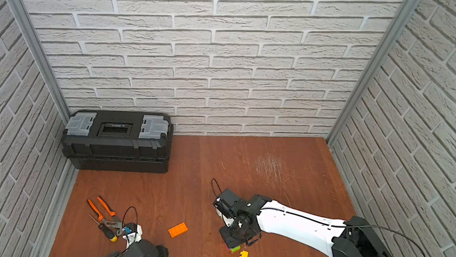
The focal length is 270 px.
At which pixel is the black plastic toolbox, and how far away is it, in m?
(119, 140), 0.984 m
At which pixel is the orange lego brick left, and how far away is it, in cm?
(181, 228), 94.7 cm
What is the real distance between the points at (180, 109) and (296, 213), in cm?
72.6
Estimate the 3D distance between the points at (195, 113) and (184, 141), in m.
0.145
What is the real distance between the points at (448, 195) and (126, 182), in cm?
101.1
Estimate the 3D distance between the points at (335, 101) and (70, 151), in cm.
108.9
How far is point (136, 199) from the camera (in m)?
1.032
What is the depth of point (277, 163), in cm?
114.6
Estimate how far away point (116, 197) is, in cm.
103.6
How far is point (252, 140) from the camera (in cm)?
124.6
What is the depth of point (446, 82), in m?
0.696
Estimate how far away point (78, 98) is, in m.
1.101
